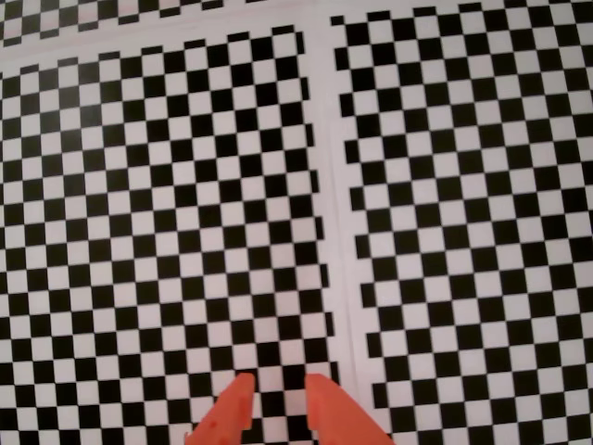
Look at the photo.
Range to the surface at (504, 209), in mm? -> 87 millimeters
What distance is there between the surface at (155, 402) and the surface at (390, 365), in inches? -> 2.6 inches
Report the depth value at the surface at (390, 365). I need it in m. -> 0.088 meters
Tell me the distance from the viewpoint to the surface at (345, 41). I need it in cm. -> 8.9 centimeters
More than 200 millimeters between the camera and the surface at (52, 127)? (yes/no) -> No
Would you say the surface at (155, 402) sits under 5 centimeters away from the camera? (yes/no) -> No
